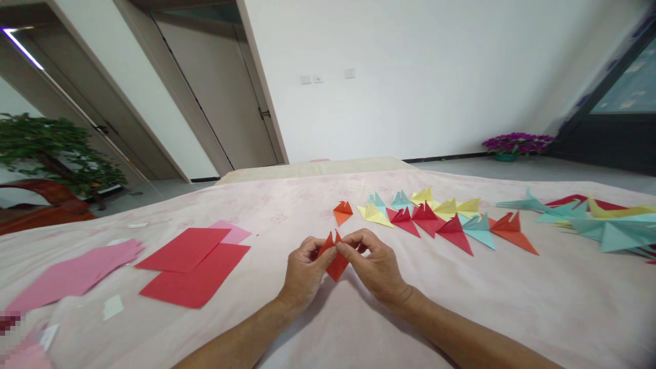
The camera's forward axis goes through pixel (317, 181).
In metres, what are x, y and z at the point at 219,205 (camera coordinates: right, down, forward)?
(-0.361, 0.116, 0.589)

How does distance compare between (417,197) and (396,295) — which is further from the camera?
(417,197)

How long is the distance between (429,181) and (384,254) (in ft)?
1.769

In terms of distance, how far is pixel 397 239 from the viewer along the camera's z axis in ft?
1.219

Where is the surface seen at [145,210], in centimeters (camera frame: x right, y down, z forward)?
(-75.2, 16.2, 70.0)

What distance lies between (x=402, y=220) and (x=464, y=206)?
0.637 ft

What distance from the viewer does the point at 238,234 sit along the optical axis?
442 mm

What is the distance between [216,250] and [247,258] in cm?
9.4

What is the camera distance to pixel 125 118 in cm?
165.7

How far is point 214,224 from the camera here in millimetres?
494

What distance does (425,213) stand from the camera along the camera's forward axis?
41.1 cm

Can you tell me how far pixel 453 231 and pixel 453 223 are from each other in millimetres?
35

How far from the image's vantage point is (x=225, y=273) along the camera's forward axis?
0.329m

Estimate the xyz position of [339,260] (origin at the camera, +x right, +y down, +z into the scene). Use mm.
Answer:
(39, 185, 283)

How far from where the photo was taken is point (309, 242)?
271 mm

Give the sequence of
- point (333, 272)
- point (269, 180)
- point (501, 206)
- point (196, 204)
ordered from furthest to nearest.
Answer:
1. point (269, 180)
2. point (196, 204)
3. point (501, 206)
4. point (333, 272)

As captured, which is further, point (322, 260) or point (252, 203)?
point (252, 203)

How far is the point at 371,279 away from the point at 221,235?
413 millimetres

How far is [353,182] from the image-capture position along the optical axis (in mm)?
673

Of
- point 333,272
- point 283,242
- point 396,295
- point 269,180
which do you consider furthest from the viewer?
point 269,180

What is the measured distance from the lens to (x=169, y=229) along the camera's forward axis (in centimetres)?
49.3

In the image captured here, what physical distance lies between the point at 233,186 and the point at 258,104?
1.797 m

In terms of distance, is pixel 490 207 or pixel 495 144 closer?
pixel 490 207
